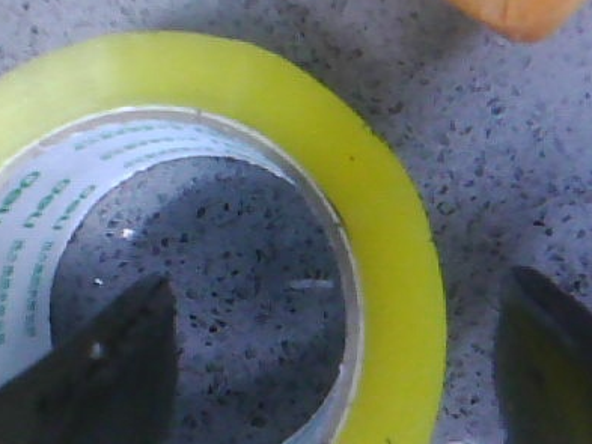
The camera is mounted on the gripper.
Need the camera-distance difference: the spot at pixel (490, 179) minus the spot at pixel (537, 27). (in cm)
6.0
Camera-to-spot at pixel (534, 222) range? (in cm)
17.9
Which of these is closer to the viewer: the spot at pixel (512, 169) or the spot at pixel (44, 163)?
spot at pixel (44, 163)
